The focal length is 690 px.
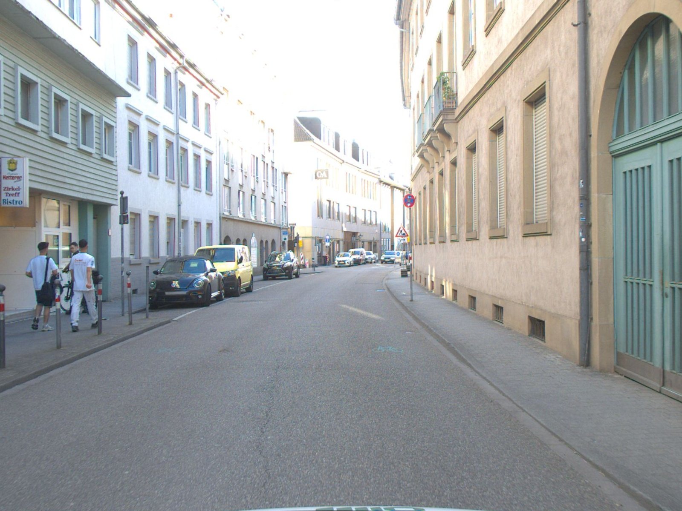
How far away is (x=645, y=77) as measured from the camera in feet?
26.4

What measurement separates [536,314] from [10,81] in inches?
465

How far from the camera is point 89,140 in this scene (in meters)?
19.9

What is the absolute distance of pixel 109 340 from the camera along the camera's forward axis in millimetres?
11995

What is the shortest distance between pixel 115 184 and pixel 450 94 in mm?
10884

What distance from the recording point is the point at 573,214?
9.60 m

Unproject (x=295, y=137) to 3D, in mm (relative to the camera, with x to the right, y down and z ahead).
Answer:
(-4756, -11628, 71060)

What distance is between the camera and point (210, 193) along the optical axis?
117ft

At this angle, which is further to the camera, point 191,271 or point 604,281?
point 191,271

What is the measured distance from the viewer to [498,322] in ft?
45.9

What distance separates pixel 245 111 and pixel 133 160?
19.7 metres

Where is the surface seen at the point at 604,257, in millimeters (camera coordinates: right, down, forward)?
(3373, 29, 8843)

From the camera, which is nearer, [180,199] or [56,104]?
[56,104]

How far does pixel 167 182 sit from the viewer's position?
28539 mm

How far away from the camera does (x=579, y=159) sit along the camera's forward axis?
30.6 ft

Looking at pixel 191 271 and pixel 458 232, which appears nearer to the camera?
pixel 458 232

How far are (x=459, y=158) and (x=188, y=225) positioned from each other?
1668 cm

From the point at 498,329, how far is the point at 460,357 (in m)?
2.51

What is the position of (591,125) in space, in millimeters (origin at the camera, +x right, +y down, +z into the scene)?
(3324, -1641, 9151)

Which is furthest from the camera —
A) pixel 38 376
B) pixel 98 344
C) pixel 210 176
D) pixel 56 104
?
pixel 210 176

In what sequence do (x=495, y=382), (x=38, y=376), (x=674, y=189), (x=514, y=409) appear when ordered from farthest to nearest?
(x=38, y=376) → (x=495, y=382) → (x=674, y=189) → (x=514, y=409)

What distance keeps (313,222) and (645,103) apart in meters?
63.8

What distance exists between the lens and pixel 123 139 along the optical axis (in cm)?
2366
